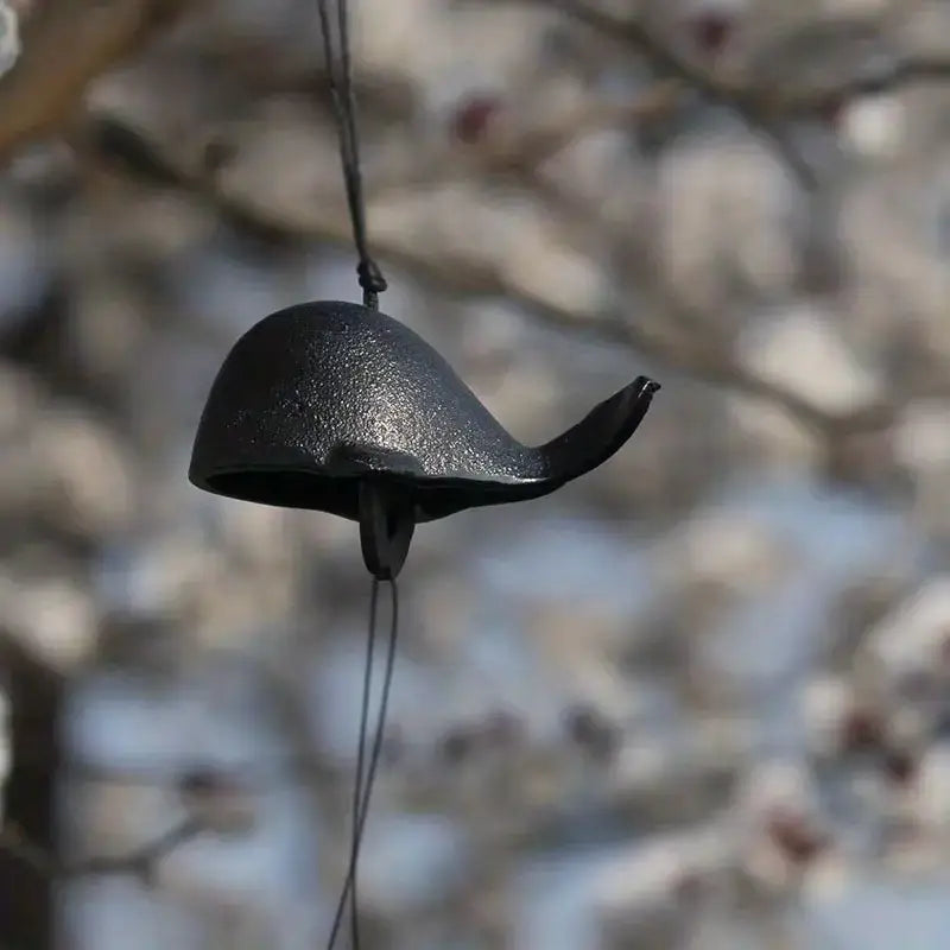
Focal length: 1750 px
the bell clapper tongue camera distance (inches)	10.7
width (the black metal bell) (inches)	1.5
the bell clapper tongue width across (inches)	0.3
